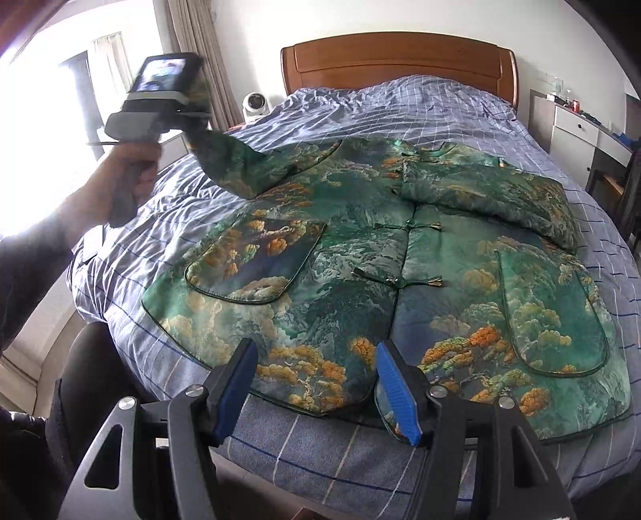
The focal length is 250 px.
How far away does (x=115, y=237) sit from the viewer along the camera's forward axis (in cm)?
44.7

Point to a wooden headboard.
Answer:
(397,56)

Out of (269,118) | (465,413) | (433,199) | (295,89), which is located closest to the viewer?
(465,413)

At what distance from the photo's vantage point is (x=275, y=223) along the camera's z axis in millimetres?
317

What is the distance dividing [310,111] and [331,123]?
483 millimetres

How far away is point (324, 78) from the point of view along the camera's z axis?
4.756 ft

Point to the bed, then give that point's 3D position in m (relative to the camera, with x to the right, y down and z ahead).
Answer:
[420, 104], at (0.577, -0.958, 1.031)

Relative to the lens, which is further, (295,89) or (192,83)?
(295,89)

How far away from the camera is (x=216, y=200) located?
468mm

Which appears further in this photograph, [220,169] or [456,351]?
[220,169]

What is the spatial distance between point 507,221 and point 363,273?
23.8cm

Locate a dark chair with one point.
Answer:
(626, 199)

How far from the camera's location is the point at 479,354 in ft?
0.489

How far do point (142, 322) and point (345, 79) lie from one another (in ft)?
6.412

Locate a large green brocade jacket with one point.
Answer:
(360, 255)

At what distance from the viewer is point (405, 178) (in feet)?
1.171

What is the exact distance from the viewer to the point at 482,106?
881 millimetres

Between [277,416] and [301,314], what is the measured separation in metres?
0.092

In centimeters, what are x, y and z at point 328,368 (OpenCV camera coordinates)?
(0.9, 6.7, 17.4)

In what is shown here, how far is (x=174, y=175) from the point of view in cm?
69.0

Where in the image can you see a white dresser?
(580, 132)

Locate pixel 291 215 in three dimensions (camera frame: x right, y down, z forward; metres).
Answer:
(-0.034, -0.084, 0.327)
